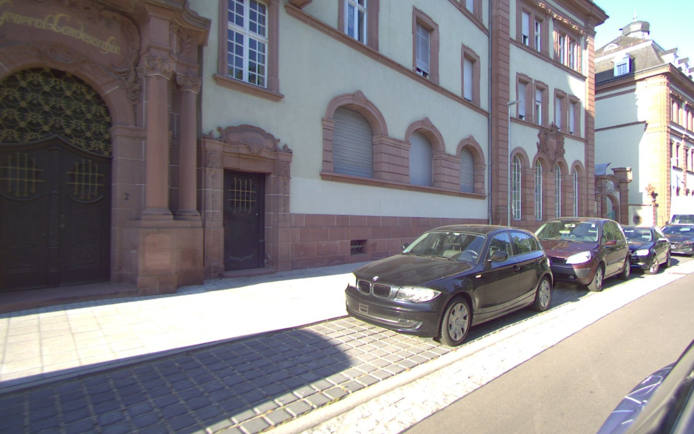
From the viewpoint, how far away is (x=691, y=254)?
56.7 ft

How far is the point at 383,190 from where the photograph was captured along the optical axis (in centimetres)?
1249

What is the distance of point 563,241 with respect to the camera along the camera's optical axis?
8.46 metres

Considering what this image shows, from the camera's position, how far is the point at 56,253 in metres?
6.37

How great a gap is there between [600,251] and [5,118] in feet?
38.0

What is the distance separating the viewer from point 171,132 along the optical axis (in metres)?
7.58

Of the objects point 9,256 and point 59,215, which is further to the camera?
point 59,215

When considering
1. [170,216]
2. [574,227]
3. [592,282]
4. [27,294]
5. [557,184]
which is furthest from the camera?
[557,184]

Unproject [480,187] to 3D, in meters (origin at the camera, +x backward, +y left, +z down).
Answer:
(-18.29, -6.62, -1.39)

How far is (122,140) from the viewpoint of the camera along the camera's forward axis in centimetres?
678

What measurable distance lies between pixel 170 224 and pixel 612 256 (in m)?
9.51

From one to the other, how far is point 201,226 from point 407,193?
7.89 m

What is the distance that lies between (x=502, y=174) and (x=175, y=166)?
16018 millimetres

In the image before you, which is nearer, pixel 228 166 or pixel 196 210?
pixel 196 210

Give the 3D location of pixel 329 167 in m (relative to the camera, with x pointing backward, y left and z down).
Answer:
(-10.62, 0.50, -1.38)

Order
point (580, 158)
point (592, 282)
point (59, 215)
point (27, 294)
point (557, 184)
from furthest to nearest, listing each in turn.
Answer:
point (580, 158), point (557, 184), point (592, 282), point (59, 215), point (27, 294)

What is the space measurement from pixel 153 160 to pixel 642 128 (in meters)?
43.4

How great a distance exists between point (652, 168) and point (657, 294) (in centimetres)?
3545

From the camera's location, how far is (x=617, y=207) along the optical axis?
1255 inches

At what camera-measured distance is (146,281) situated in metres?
6.30

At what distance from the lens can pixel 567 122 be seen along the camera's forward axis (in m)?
23.0

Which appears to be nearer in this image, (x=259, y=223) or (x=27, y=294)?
(x=27, y=294)

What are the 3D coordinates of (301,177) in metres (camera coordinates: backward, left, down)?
(-9.92, 1.23, -1.03)
